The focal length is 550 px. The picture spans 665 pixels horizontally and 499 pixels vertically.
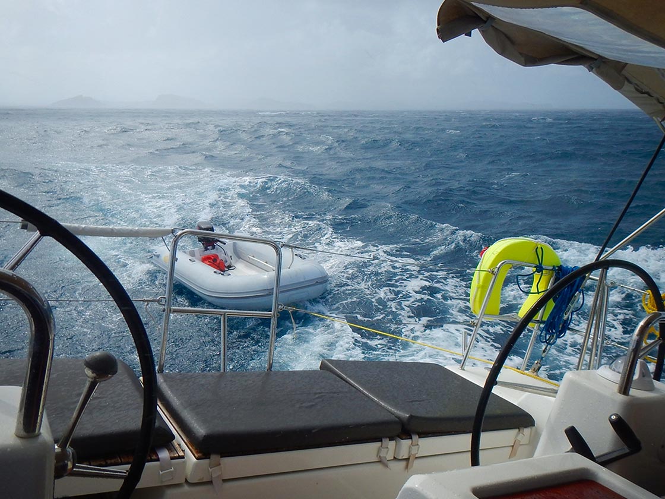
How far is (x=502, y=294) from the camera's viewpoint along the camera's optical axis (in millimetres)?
7258

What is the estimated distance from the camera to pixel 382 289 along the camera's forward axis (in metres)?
7.85

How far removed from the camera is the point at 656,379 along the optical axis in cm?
147

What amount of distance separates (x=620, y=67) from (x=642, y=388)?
1122 millimetres

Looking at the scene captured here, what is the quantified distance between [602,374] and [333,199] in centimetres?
1210

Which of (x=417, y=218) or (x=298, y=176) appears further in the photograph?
(x=298, y=176)

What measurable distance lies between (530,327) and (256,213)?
7.44 m

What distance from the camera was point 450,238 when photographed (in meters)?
10.3

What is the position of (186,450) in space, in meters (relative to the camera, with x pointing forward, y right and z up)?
(1.36, -0.36, -0.50)

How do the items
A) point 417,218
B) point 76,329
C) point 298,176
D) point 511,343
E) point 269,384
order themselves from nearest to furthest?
1. point 511,343
2. point 269,384
3. point 76,329
4. point 417,218
5. point 298,176

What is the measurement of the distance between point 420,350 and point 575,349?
1.60 meters

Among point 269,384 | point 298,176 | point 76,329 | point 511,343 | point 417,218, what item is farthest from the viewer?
point 298,176

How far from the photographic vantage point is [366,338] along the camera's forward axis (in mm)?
6406

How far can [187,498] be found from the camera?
52.3 inches

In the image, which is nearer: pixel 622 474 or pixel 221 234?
pixel 622 474

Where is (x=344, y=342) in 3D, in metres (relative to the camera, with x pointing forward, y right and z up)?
(6.31, 0.13, -1.07)

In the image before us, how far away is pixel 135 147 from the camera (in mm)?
22250

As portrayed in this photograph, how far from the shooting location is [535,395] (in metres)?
2.23

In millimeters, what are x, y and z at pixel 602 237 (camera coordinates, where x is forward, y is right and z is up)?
(10328, 5069, 229)

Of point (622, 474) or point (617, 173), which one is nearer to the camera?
point (622, 474)

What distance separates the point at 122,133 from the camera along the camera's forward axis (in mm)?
29172

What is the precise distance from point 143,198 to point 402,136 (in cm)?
1860

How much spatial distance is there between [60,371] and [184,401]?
0.32 metres
